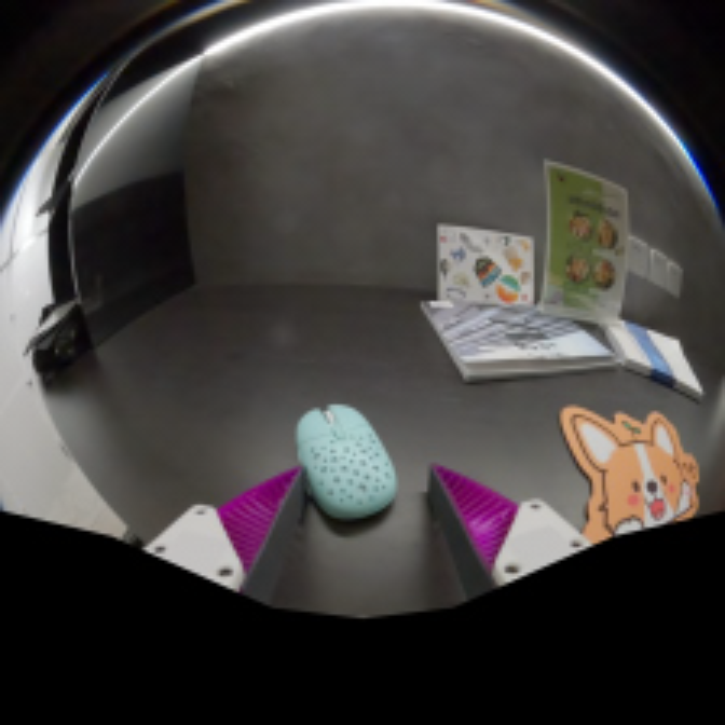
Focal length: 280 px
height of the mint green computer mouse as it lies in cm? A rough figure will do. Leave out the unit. 5
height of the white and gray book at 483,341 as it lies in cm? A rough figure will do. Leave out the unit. 2
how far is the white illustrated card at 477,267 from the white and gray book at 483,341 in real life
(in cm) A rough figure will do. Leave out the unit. 21
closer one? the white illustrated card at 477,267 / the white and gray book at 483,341 white and gray book
